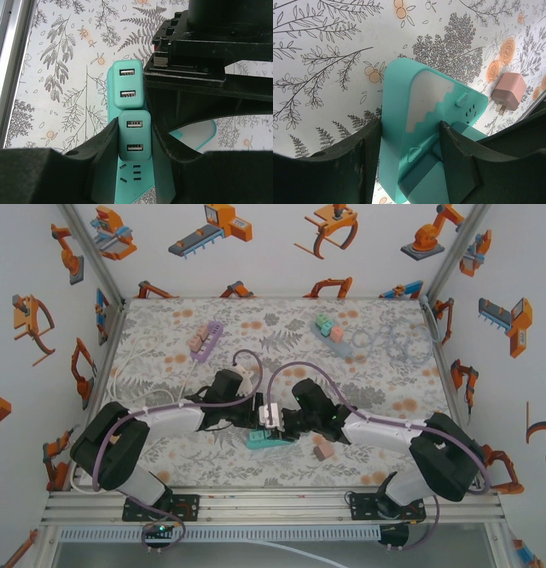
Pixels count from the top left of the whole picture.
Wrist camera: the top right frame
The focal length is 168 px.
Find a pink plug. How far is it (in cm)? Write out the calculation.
Pixel: (507, 90)
Edges: (499, 111), (518, 73)
Span in the image = √((518 - 499)² + (111 - 73)²) = 42 px
Real span ≈ 6.1 cm
Depth = focal length · real span / span in the image = 168 · 6.1 / 42 = 24.4 cm
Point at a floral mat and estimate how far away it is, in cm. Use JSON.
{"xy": [324, 51], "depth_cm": 12.2}
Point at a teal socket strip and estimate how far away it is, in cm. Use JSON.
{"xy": [422, 97], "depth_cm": 12.4}
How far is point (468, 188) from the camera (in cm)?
7.0
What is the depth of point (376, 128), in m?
0.126
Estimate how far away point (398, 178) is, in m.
0.141
